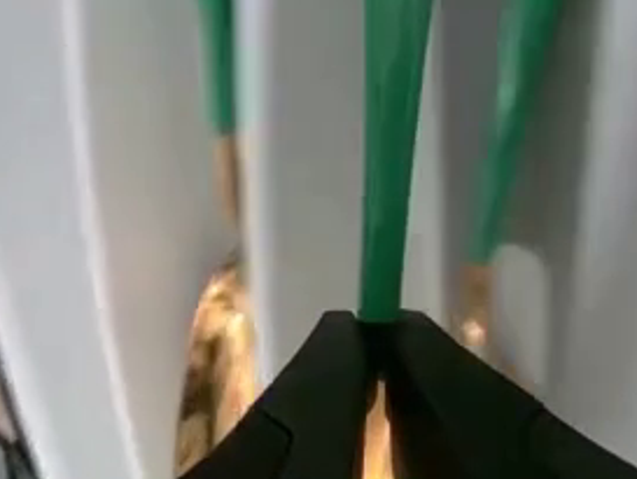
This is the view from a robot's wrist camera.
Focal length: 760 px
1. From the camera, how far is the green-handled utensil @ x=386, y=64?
9.6 cm
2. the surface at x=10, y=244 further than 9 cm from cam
yes
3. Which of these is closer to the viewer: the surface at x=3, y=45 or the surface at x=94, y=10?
the surface at x=94, y=10
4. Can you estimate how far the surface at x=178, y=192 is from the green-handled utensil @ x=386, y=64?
9.5 cm
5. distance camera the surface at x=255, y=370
14.5 cm
